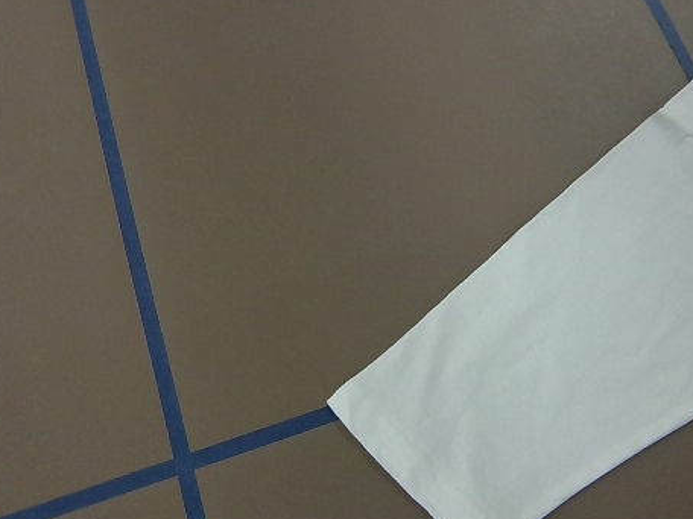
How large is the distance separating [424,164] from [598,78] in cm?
14.0

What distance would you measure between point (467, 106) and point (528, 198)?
7.8cm

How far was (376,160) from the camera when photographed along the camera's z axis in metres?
0.473

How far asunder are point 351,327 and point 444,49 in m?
0.210

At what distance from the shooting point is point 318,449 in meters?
0.418

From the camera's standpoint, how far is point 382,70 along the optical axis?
0.493 m

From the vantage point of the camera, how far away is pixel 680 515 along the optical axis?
1.298 ft

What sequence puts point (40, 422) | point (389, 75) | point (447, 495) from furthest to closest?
point (389, 75), point (40, 422), point (447, 495)

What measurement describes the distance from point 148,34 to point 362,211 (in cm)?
20.6

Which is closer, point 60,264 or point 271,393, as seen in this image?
point 271,393

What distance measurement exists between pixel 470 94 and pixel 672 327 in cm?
20.3

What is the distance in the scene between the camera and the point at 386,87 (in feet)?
1.605

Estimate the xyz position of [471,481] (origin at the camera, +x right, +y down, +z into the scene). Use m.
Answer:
(0.072, 0.128, 0.406)

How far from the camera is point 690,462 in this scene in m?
0.404

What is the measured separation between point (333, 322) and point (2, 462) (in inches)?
8.18

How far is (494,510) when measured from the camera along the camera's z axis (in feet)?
1.312

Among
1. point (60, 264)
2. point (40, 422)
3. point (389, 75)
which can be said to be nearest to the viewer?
point (40, 422)

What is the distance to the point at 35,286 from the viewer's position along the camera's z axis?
1.502ft

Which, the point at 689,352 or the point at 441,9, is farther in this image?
the point at 441,9

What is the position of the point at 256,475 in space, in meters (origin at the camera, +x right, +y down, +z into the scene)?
(-0.052, 0.125, 0.416)

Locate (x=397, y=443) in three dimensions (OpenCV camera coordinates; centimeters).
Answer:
(3.0, 10.8, 41.5)

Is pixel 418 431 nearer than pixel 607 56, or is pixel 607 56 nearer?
pixel 418 431

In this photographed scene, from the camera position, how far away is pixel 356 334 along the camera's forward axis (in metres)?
0.438
